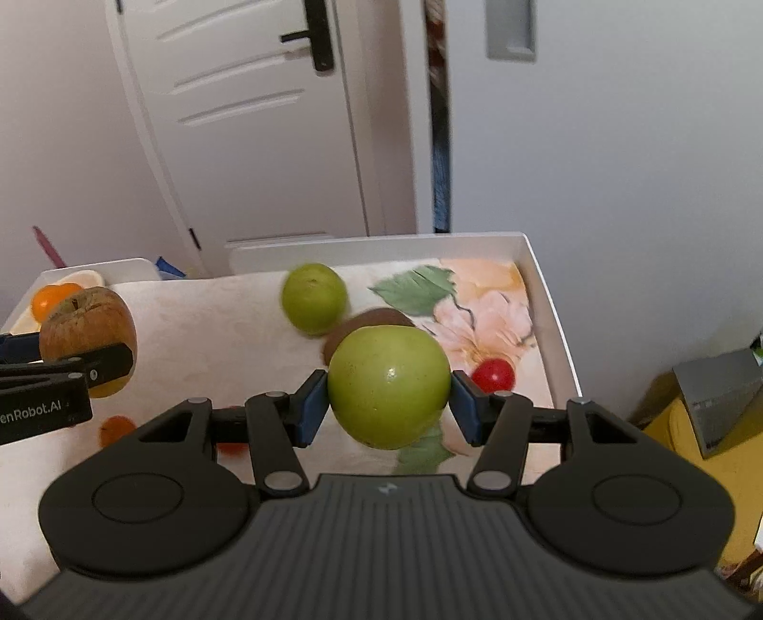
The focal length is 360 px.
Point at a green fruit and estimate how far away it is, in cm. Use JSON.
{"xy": [387, 373], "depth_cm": 11.7}
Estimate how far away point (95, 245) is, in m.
0.870
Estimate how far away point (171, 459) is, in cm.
5.6
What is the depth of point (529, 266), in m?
0.268
